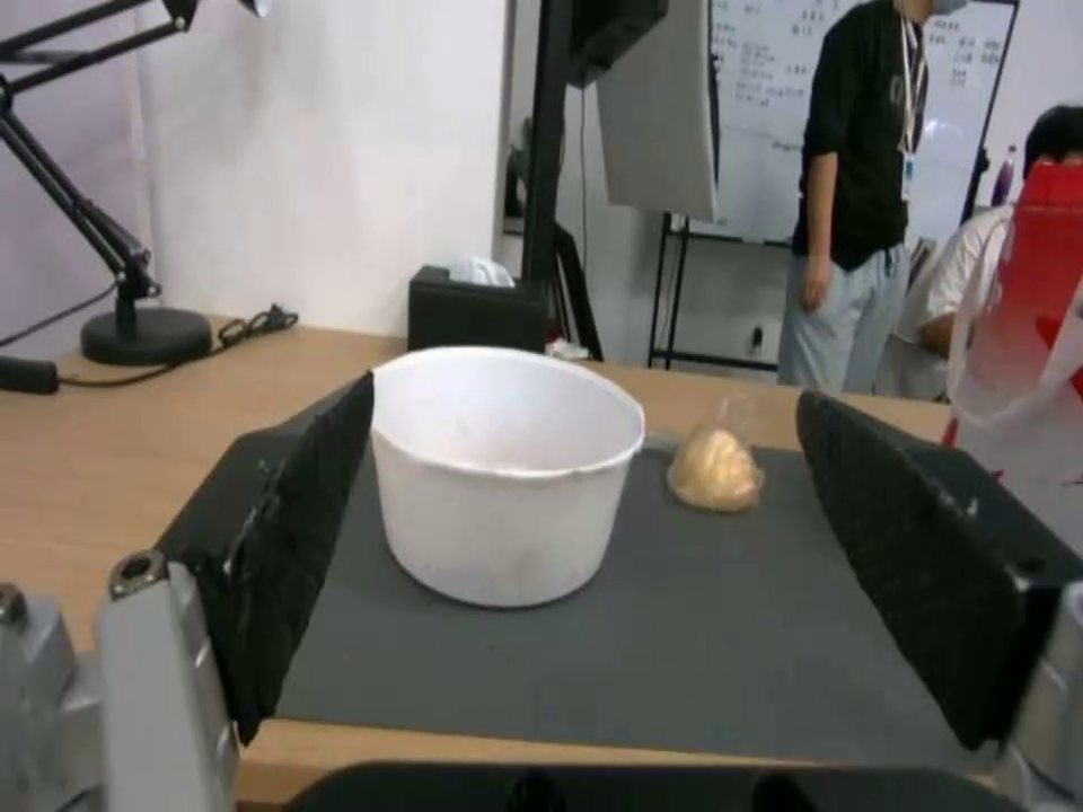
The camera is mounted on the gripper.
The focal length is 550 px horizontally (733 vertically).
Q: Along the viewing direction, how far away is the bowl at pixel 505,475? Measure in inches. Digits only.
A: 13.5
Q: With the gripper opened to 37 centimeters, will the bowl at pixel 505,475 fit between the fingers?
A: Yes.
